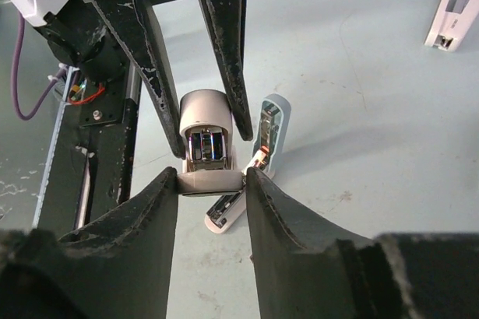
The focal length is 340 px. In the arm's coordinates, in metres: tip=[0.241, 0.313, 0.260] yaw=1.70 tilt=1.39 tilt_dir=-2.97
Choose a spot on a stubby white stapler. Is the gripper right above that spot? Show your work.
Stubby white stapler: at (451, 23)
Where the gripper would land: (210, 172)
Error right in the picture ≈ 0.245 m
Error up in the picture ≈ 0.254 m
Picture right, in the arm's axes = (cos(yaw), sin(yaw)) = (cos(1.70), sin(1.70)) = (-0.129, 0.992)
Picture up, in the arm's axes = (-sin(yaw), cos(yaw)) = (-0.992, -0.129)
Move = error right × picture right + error up × picture up = 0.245 × (-0.129, 0.992) + 0.254 × (-0.992, -0.129) = (-0.284, 0.210) m
Goal = tip + move = (0.241, 0.313) + (-0.284, 0.210) = (-0.043, 0.523) m
Length of the move = √((-0.284)² + 0.210²) = 0.353 m
Lined up (within 0.02 m)? 0.353 ≥ 0.02, so no
